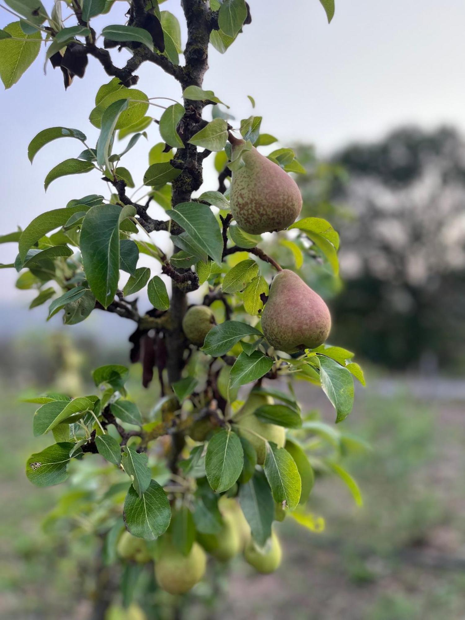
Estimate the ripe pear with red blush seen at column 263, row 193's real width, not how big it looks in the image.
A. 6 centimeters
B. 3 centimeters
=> A
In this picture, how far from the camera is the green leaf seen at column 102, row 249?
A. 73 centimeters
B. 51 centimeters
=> B
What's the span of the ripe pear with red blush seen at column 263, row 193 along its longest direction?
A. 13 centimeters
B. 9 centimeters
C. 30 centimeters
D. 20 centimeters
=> B
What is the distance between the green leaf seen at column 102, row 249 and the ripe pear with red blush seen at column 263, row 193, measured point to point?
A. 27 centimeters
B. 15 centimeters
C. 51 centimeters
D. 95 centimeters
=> B
